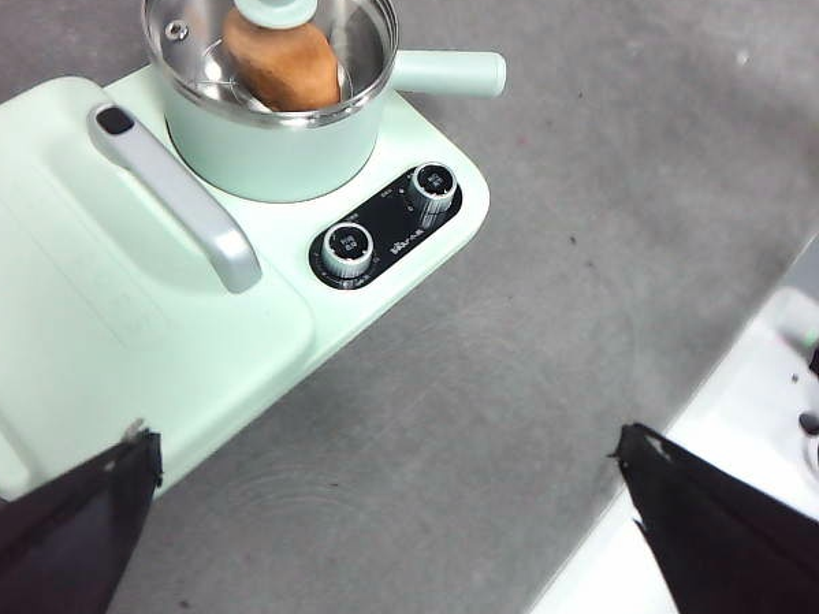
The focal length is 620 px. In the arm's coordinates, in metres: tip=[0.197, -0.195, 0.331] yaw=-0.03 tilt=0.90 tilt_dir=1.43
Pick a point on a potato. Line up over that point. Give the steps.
Potato: pixel (285, 59)
Where the gripper would land: (332, 596)
Error right in the picture ≈ -0.048 m
Error up in the picture ≈ 0.287 m
Picture right, in the arm's axes = (cos(yaw), sin(yaw)) = (cos(-0.03), sin(-0.03)) = (1.000, -0.030)
Picture up, in the arm's axes = (-sin(yaw), cos(yaw)) = (0.030, 1.000)
Move = error right · picture right + error up · picture up = -0.048 · (1.000, -0.030) + 0.287 · (0.030, 1.000) = (-0.039, 0.288) m
Goal = tip + move = (0.197, -0.195) + (-0.039, 0.288) = (0.158, 0.093) m
Length of the move = √((-0.039)² + 0.288²) = 0.291 m
Lined up before moving (within 0.02 m)? 0.291 ≥ 0.02, so no
